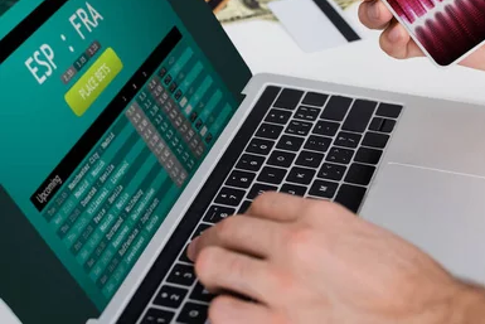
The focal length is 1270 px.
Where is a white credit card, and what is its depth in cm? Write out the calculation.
Position in the image: (314, 22)
Edges: (268, 4), (359, 39)
Size in pixels = sqrt((359 - 268)^2 + (39 - 4)^2) = 97 px
Real size ≈ 7.5 cm
Distance = focal length * real size / size in pixels = 1270 * 7.5 / 97 = 98.2 cm
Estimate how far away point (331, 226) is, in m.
0.70
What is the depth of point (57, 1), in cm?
75.9
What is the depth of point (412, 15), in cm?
85.5
